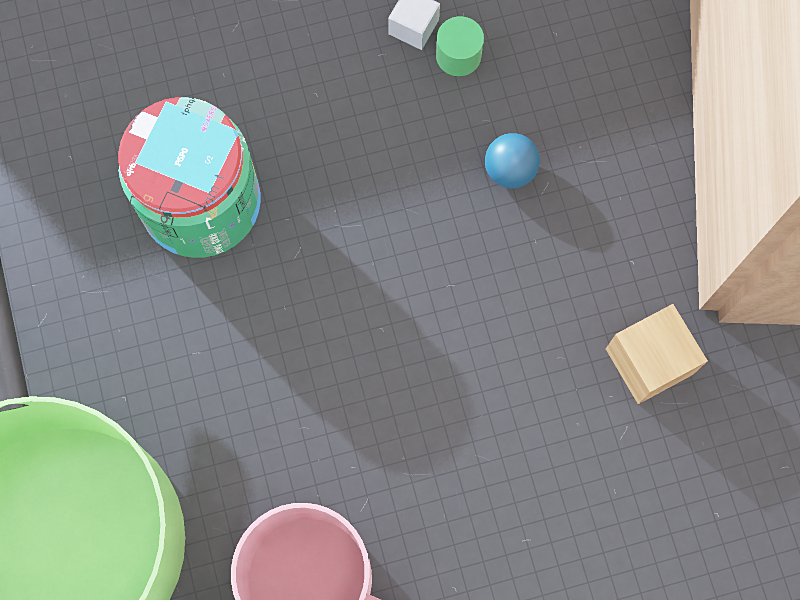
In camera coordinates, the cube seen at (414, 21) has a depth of 97 cm.
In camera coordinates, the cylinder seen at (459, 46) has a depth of 97 cm.
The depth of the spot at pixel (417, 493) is 91 cm.
